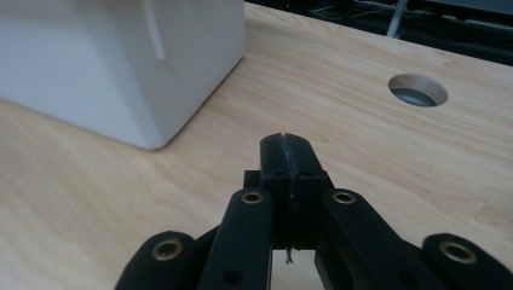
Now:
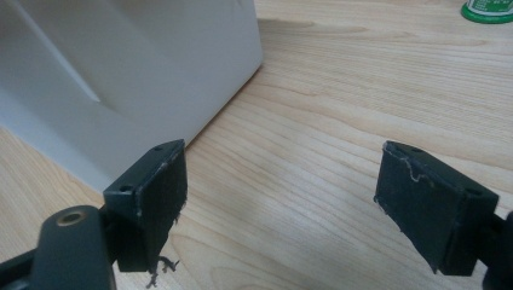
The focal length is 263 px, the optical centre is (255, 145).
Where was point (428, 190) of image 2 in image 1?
on the gripper
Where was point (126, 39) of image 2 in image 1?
out of view
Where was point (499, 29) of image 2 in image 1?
out of view
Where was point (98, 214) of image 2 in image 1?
on the gripper
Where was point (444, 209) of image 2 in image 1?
on the gripper
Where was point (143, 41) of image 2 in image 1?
out of view
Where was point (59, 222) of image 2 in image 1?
on the gripper
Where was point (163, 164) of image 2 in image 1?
on the gripper
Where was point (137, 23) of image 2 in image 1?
out of view
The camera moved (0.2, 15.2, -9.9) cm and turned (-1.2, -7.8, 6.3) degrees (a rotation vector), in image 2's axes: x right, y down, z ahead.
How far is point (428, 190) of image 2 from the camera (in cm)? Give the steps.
In image 1: it moves with the camera, so can't triangulate
Depth ≈ 7.3 cm
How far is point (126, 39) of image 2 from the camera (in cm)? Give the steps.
In image 1: out of view, so can't triangulate
Depth ≈ 11.5 cm
